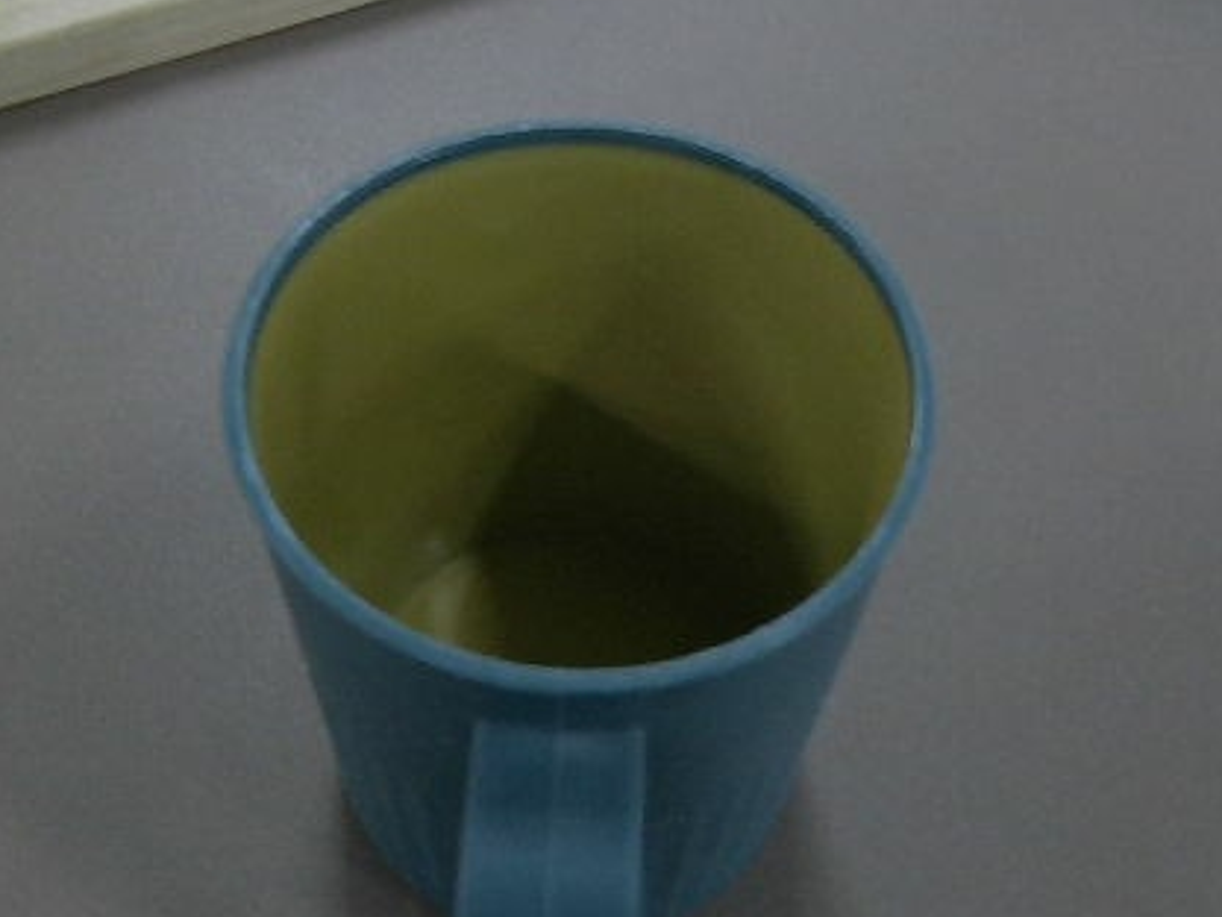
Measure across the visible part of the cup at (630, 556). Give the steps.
True size: about 11.6 cm
Edge pixels: (489, 134), (738, 875)
Apparent size = sqrt((738 - 489)^2 + (875 - 134)^2) = 782 px
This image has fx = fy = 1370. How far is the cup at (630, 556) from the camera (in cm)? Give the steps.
Depth = focal length * true size / apparent size = 1370 * 11.6 / 782 = 20.3 cm
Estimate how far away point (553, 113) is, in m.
0.332
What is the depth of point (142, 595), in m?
0.242
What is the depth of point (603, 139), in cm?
18.3
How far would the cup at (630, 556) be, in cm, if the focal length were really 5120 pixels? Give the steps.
Depth = focal length * true size / apparent size = 5120 * 11.6 / 782 = 75.9 cm
